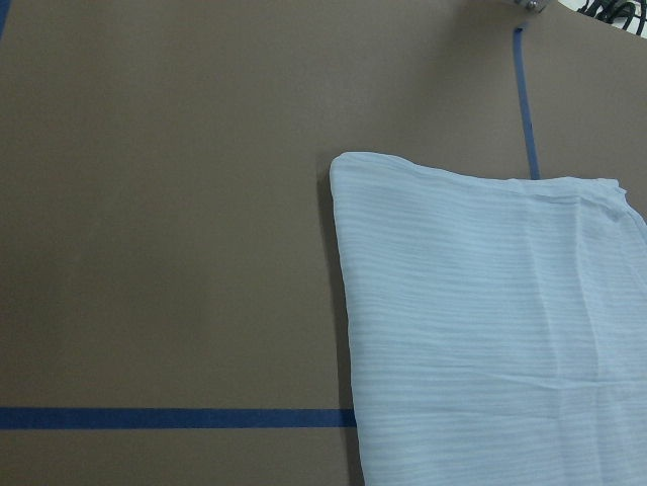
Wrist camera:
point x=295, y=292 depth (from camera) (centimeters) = 29.0
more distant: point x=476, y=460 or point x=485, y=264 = point x=485, y=264
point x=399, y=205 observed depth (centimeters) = 33.5
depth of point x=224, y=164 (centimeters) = 29.8
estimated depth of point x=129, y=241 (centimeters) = 26.4
